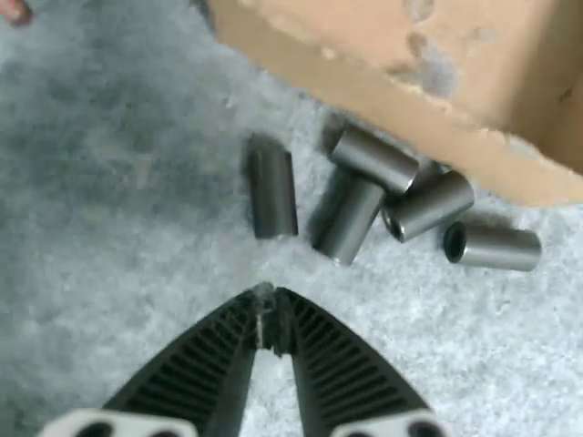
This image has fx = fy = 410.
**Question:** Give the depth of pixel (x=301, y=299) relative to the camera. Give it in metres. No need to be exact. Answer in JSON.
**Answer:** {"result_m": 0.12}

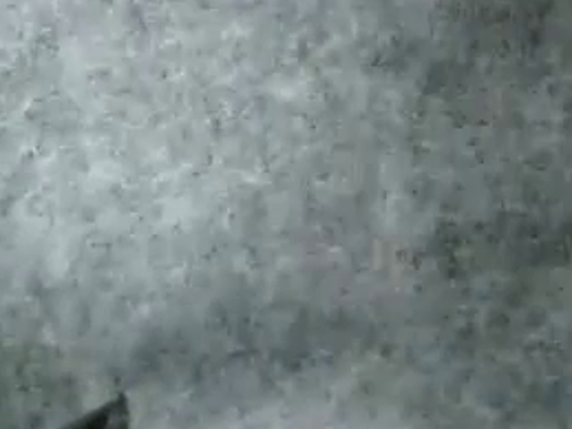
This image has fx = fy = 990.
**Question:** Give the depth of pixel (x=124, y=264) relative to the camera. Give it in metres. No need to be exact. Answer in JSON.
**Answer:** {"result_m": 0.17}

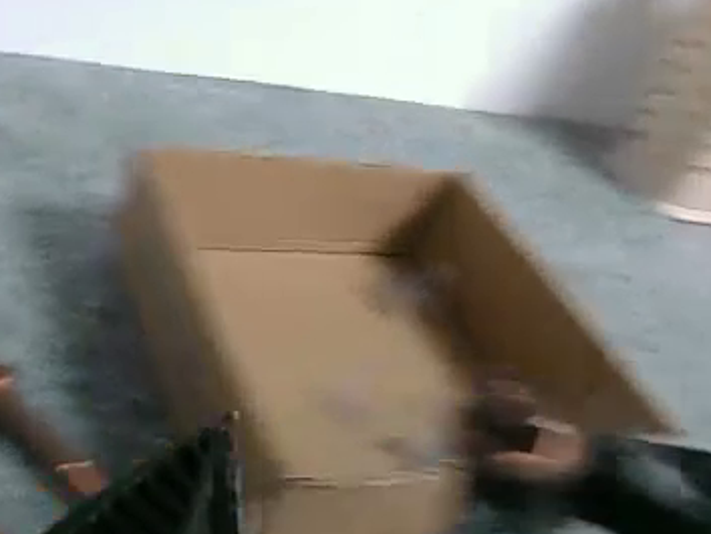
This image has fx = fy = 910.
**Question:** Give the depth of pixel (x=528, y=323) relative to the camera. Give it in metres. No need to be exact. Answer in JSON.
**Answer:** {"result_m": 0.38}

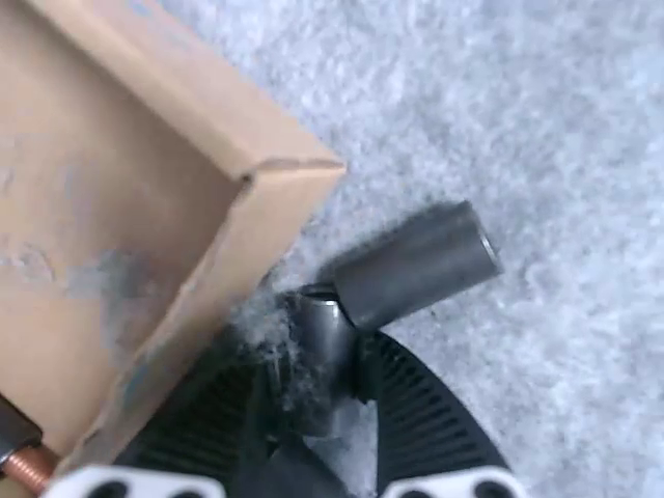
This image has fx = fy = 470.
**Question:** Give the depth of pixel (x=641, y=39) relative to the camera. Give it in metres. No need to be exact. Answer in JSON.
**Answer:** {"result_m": 0.09}

